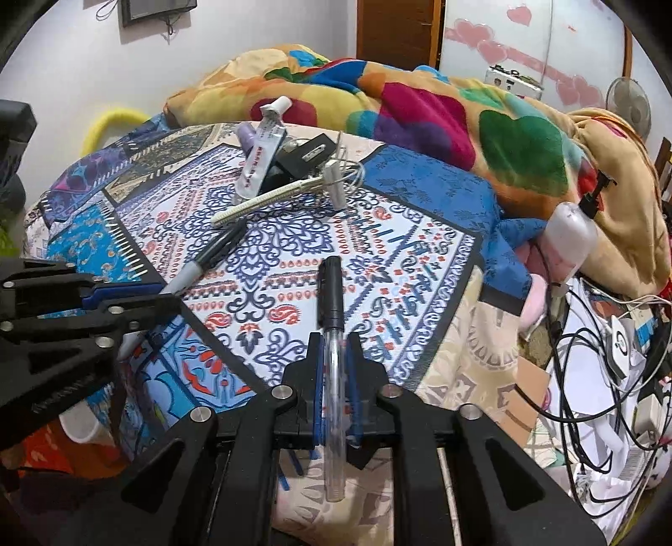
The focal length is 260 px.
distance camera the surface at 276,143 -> about 19 cm
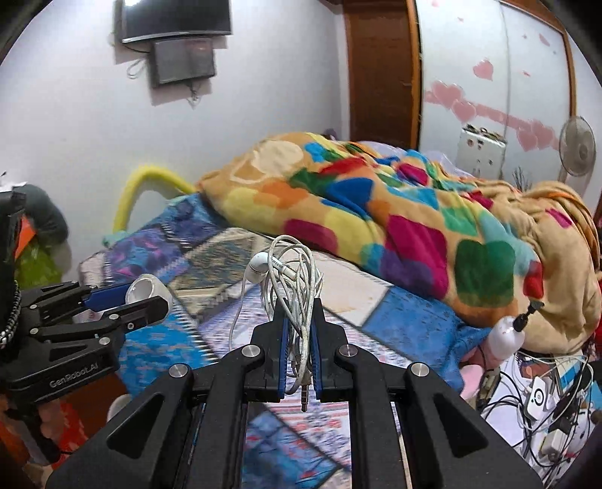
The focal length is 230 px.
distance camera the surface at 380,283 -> about 39 cm
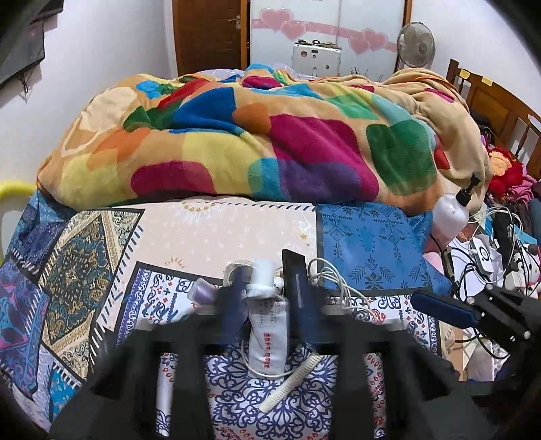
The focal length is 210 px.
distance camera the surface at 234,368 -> about 14 cm
